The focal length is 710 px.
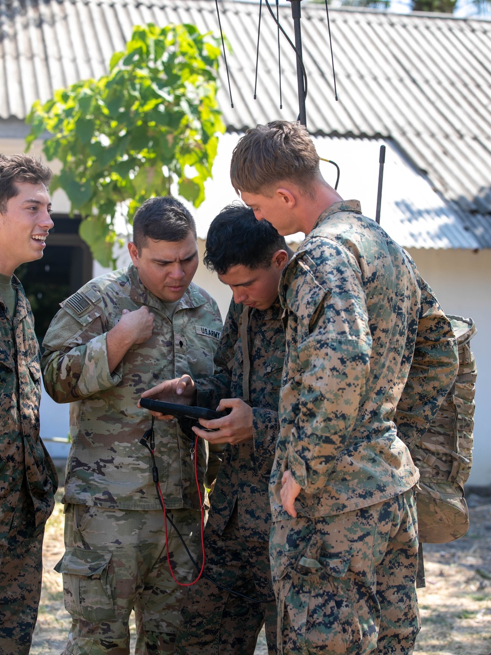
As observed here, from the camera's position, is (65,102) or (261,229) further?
(65,102)

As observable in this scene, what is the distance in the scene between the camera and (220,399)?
2928 mm

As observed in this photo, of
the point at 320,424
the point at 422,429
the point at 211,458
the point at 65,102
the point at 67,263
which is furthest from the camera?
the point at 67,263

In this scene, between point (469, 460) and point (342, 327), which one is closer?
point (342, 327)

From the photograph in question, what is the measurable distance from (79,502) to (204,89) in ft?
11.0

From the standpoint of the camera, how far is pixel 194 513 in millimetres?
2969

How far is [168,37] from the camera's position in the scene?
5.43 metres

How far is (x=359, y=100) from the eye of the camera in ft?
26.3

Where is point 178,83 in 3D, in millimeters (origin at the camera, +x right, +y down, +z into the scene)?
(-476, -1718, 4977)

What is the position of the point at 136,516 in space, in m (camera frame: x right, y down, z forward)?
(-0.43, 0.75, 2.78)

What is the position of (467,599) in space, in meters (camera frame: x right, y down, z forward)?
(1.44, 1.76, 4.56)

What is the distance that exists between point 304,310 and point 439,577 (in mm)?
3703

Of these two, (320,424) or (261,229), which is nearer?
(320,424)

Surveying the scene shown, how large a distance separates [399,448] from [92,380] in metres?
1.17

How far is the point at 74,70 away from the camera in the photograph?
23.9ft

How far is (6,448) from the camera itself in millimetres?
2628

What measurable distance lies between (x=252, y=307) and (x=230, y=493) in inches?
29.8

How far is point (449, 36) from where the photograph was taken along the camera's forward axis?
944cm

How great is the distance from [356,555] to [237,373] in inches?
40.8

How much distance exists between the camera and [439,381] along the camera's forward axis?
2.53 meters

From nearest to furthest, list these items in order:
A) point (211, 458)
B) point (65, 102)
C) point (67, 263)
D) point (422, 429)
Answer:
point (422, 429) < point (211, 458) < point (65, 102) < point (67, 263)

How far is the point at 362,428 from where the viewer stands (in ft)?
6.77

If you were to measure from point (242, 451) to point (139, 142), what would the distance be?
299cm
